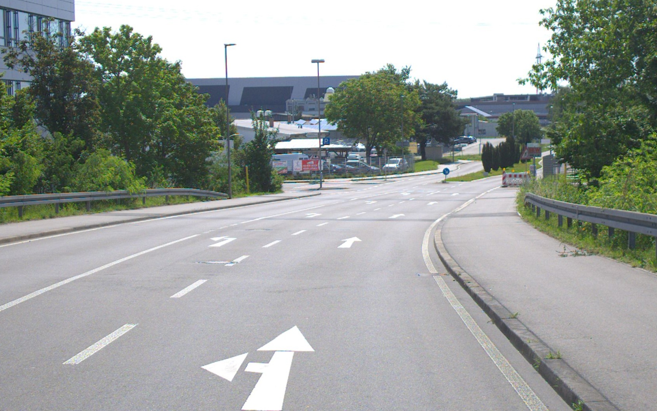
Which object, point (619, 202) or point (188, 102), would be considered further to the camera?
point (188, 102)

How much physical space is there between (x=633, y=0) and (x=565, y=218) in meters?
7.97

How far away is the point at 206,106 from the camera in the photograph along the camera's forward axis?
69.3 meters

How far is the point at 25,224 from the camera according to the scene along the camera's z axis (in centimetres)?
3489

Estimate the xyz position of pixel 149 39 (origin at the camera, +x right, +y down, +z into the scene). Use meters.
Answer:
(-8.43, -7.75, 63.70)

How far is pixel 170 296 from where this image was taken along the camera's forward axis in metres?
16.4

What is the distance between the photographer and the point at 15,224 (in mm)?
34670

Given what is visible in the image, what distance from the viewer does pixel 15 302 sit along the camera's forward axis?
15.6 m

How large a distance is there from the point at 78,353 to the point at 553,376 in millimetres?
3995

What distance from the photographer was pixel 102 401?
8.98m

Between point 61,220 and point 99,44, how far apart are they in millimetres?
26243

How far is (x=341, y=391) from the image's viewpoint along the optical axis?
945cm

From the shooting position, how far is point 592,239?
25077mm

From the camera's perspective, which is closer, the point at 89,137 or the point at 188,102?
the point at 89,137

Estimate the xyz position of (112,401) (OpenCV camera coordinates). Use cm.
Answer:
(-144, 129, 899)

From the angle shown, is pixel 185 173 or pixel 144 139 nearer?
pixel 144 139

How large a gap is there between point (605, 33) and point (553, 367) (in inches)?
1175

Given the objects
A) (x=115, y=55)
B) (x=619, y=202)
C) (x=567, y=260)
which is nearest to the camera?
(x=567, y=260)

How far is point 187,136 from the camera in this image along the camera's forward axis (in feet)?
221

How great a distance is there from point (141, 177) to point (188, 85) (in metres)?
16.1

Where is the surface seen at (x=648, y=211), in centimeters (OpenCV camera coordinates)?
(484, 8, 2047)

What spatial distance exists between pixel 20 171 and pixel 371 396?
35.4 meters

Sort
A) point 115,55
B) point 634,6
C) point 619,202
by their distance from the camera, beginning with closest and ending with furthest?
point 619,202, point 634,6, point 115,55
